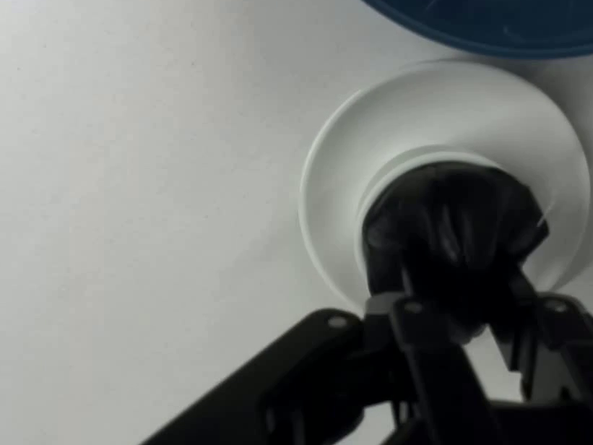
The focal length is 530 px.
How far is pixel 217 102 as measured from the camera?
233 mm

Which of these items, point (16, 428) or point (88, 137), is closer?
point (88, 137)

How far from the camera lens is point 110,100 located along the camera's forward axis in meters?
0.240

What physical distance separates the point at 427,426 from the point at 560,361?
0.035 metres

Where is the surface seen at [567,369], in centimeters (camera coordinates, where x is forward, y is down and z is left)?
(9.3, 2.7, -5.0)

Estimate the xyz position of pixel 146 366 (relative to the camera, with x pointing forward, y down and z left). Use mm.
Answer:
(288, 75, 77)

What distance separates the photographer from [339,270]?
231 millimetres

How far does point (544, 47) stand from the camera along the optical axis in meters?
0.143

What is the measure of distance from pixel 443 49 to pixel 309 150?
70 millimetres

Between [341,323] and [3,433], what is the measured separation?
0.280m

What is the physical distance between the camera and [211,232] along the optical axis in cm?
25.5

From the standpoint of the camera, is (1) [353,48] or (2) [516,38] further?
(1) [353,48]

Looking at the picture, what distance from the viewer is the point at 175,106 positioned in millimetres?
236

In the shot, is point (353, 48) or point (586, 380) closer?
point (586, 380)

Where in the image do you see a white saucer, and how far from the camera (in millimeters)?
(438,103), 203 millimeters

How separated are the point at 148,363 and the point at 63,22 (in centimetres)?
16.7

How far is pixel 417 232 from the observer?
0.493 ft

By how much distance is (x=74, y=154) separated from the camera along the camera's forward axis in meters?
0.251
